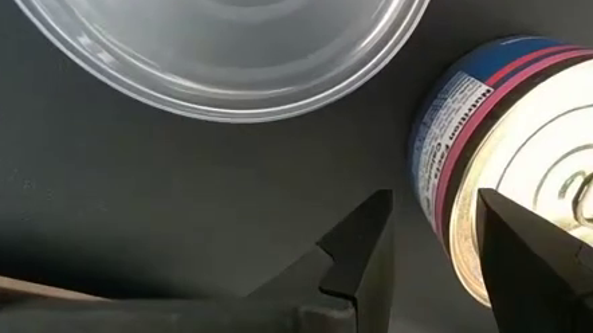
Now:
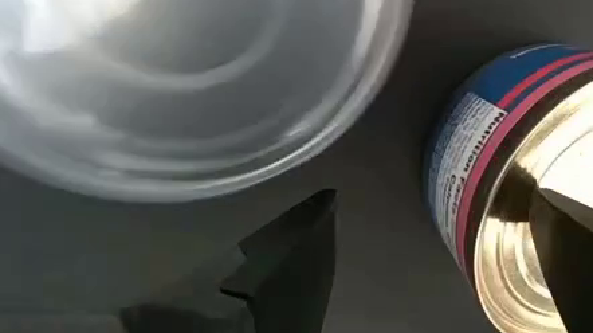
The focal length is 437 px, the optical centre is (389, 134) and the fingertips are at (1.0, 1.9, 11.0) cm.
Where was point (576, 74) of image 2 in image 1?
[557, 61]
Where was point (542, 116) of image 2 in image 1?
[523, 95]
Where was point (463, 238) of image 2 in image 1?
[442, 202]
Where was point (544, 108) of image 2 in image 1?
[525, 87]
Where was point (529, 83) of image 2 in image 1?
[515, 66]
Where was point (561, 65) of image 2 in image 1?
[545, 52]
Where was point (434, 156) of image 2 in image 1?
[421, 127]
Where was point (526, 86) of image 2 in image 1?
[512, 68]
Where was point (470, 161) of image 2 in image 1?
[455, 131]
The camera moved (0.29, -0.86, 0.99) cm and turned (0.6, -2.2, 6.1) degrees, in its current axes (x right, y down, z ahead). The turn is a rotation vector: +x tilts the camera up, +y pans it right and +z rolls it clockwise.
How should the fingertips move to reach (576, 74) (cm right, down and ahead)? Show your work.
In image 1: (557, 61)
Lens distortion: small
With the camera's turn undone = (557, 61) rotated by (-0.6, 2.2, -6.1) degrees = (568, 46)
Shift in y = 46 − 74 = -28 px
Pixels from centre = 46 − 134 = -88 px
Depth = (focal length × move down − pixels from centre × move ahead) / shift = (437 × (-0.86) − (-88) × 0.99) / (-28) = (-375.82 − (-87.12)) / (-28) = -288.7 / (-28) = 10.3 cm
Right of the camera = (x − centre x) × depth / focal length = (576 − 389) × 10.3 / 437 = 4.4 cm
Down from the camera = (y − centre y) × depth / focal length = (74 − 134) × 10.3 / 437 = -1.4 cm
From the fingertips = (right, down, depth) − fingertips = (4.4, -1.4, 10.3) − (1.0, 1.9, 11.0) = (3.4, -3.3, -0.7) cm
Between the fingers? no
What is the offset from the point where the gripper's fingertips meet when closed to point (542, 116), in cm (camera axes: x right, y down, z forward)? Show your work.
In image 1: (523, 95)
Lens distortion: small
With the camera's turn undone = (523, 95) rotated by (-0.6, 2.2, -6.1) degrees = (537, 84)
Shift in y = 84 − 116 = -32 px
Pixels from centre = 84 − 134 = -50 px
Depth = (focal length × move down − pixels from centre × move ahead) / shift = (437 × (-0.86) − (-50) × 0.99) / (-32) = (-375.82 − (-49.5)) / (-32) = -326.32 / (-32) = 10.2 cm
Right of the camera = (x − centre x) × depth / focal length = (542 − 389) × 10.2 / 437 = 3.6 cm
Down from the camera = (y − centre y) × depth / focal length = (116 − 134) × 10.2 / 437 = -0.4 cm
From the fingertips = (right, down, depth) − fingertips = (3.6, -0.4, 10.2) − (1.0, 1.9, 11.0) = (2.6, -2.3, -0.8) cm
Between the fingers? no
